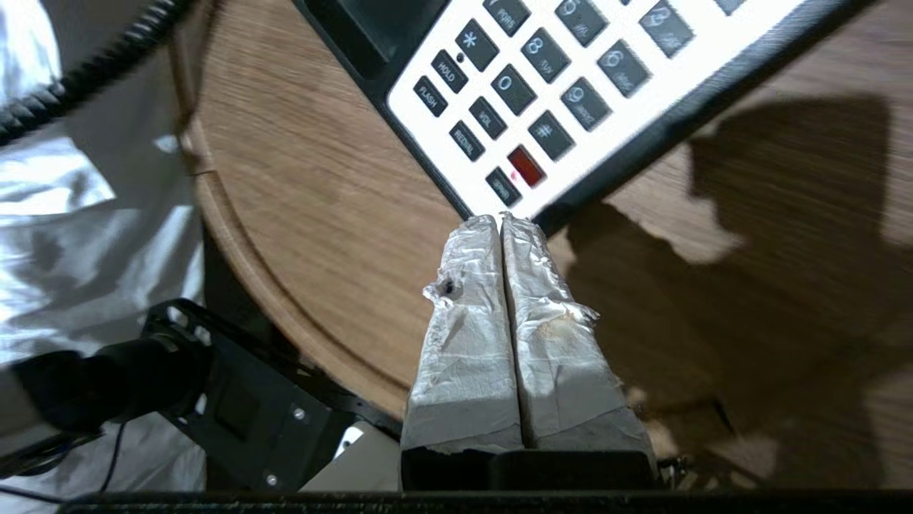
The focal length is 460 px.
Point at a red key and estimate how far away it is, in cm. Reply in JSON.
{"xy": [526, 165], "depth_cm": 15.1}
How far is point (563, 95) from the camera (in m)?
0.135
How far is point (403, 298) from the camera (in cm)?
23.8
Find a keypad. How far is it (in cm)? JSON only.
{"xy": [541, 93], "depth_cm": 13.9}
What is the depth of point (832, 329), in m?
0.154
